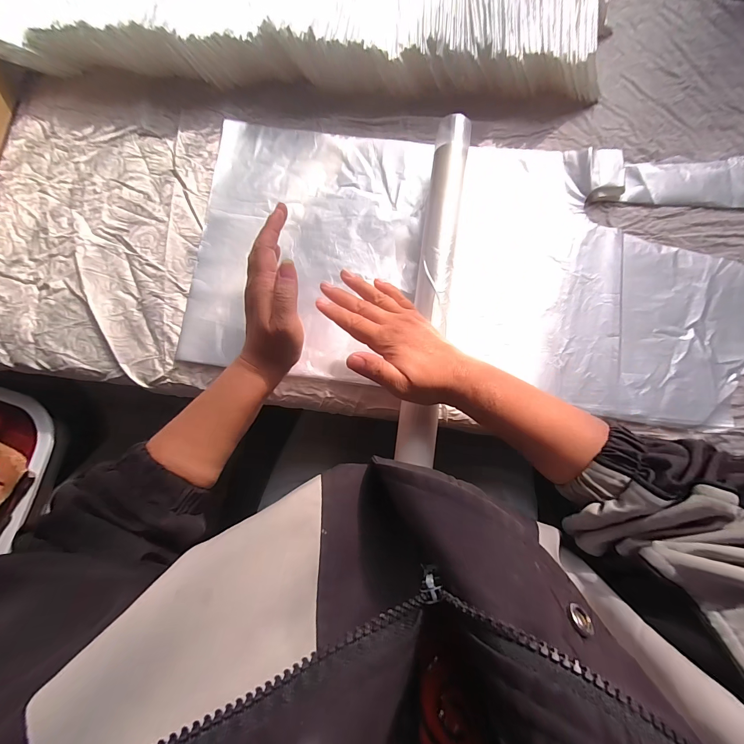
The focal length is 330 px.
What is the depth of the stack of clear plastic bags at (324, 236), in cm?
38.6
